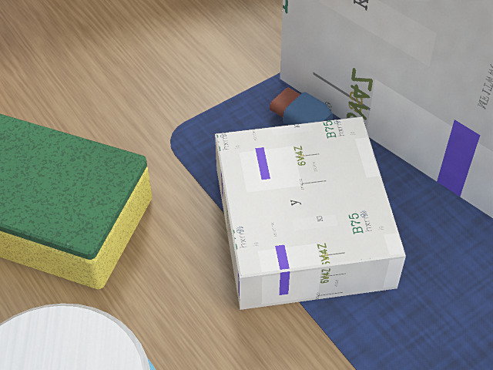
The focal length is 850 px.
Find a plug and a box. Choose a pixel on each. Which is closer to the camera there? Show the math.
Plug: at (300, 108), depth ≈ 42.2 cm
Box: at (306, 213), depth ≈ 36.3 cm
Depths: 36.3 < 42.2
Closer: box
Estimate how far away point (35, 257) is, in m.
0.37
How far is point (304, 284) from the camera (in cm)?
35.7
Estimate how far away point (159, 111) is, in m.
0.44
